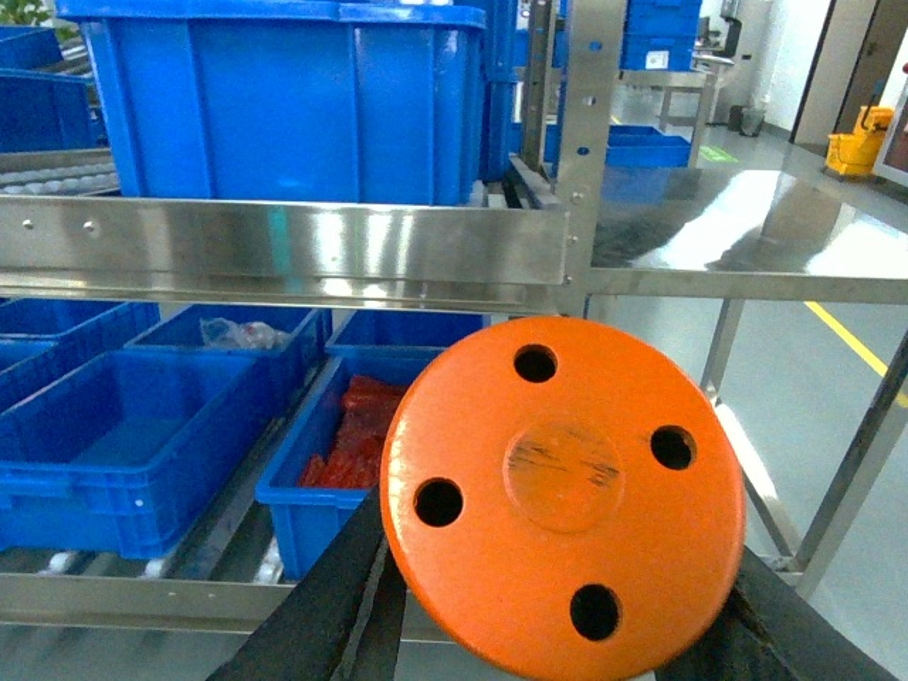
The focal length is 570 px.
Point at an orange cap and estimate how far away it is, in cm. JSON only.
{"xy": [565, 495], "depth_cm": 6.6}
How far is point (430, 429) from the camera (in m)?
0.068
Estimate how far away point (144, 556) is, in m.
0.827
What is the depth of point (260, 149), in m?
0.493
